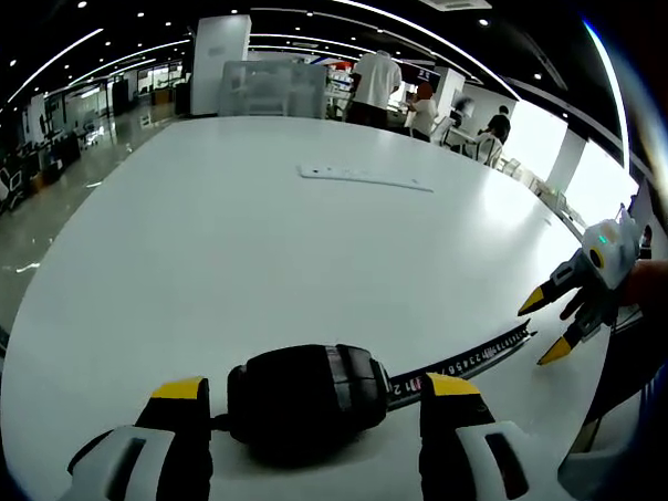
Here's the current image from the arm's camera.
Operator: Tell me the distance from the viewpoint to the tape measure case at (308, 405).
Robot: Estimated at 7 cm.
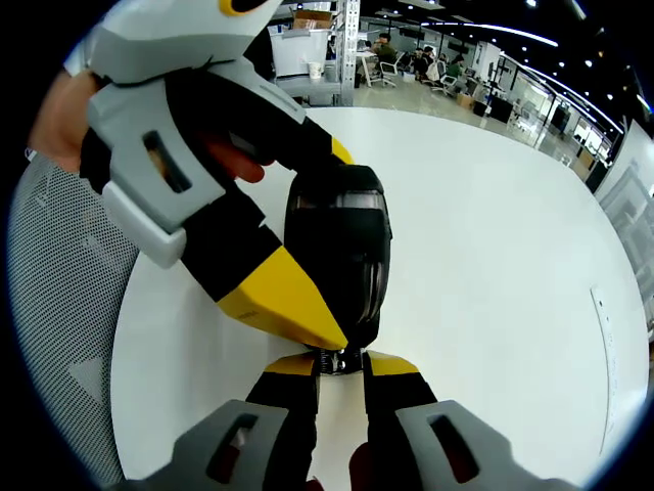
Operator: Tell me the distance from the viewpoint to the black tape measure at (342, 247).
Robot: Estimated at 8 cm.
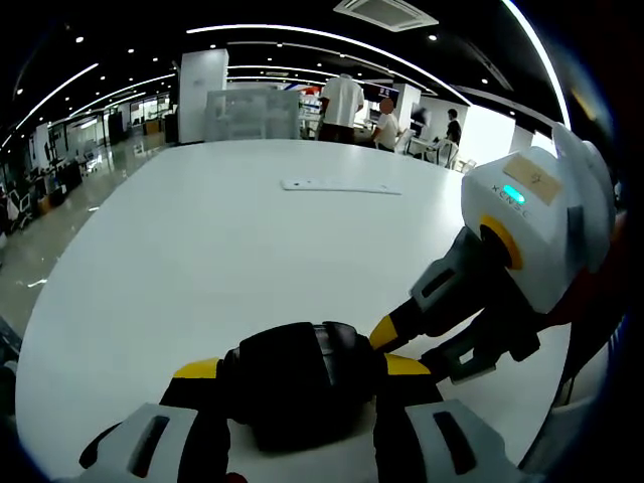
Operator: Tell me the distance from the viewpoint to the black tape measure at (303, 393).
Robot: Estimated at 7 cm.
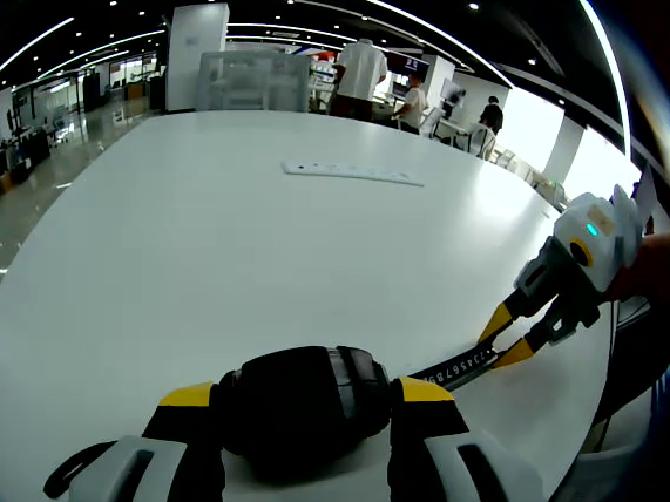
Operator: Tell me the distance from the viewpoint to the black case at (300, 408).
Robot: Estimated at 7 cm.
